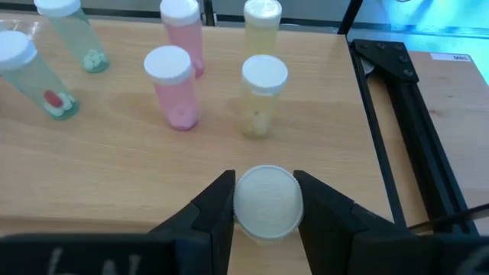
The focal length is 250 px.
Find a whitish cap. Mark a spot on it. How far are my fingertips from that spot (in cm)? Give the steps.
Where the fingertips would meet: at (268, 178), depth ≈ 10.9 cm
Whitish cap: at (267, 200), depth ≈ 9.1 cm
Forward = object depth - fingertip depth = 9.1 - 10.9 = -1.8 cm
Right of the fingertips ≈ -0.2 cm
Down from the fingertips ≈ 0.5 cm
Straight-line distance = √(forward² + right² + down²) = √((-1.8)² + (-0.2)² + 0.5²) = 1.9 cm
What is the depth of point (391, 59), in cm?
27.0
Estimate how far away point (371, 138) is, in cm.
19.2
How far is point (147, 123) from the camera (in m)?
0.19
